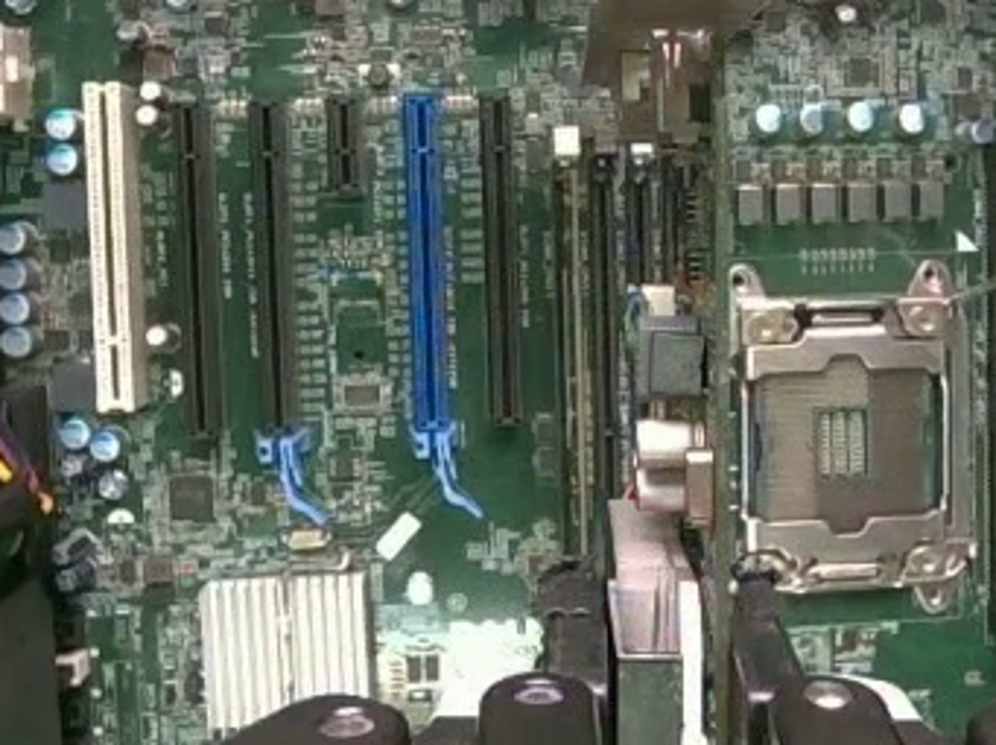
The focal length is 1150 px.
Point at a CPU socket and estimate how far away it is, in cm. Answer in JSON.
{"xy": [851, 384], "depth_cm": 32.7}
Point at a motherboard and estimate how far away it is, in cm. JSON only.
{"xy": [357, 302], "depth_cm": 31.6}
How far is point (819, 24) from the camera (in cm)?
32.5
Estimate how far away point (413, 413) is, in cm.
31.2
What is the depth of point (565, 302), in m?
0.320
